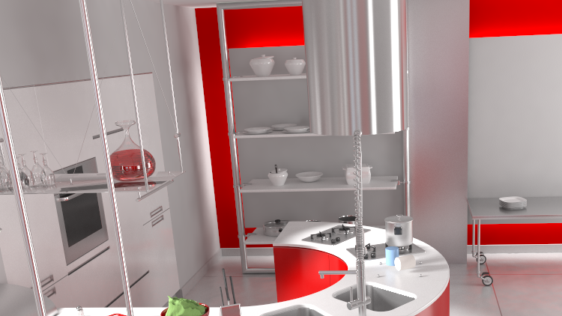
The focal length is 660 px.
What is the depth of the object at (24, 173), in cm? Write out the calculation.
Edges: (20, 154), (27, 186)
Actual span ≈ 14.7 cm
Apparent span = √((27 - 20)² + (186 - 154)²) = 33 px
Depth = focal length · actual span / apparent span = 660 · 14.7 / 33 = 294.0 cm
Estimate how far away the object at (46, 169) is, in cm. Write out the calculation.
Edges: (45, 153), (49, 186)
Actual span ≈ 15.0 cm
Apparent span = √((49 - 45)² + (186 - 153)²) = 33 px
Depth = focal length · actual span / apparent span = 660 · 15.0 / 33 = 300.0 cm
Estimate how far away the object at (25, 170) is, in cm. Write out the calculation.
Edges: (21, 154), (28, 186)
Actual span ≈ 15.0 cm
Apparent span = √((28 - 21)² + (186 - 154)²) = 33 px
Depth = focal length · actual span / apparent span = 660 · 15.0 / 33 = 300.0 cm
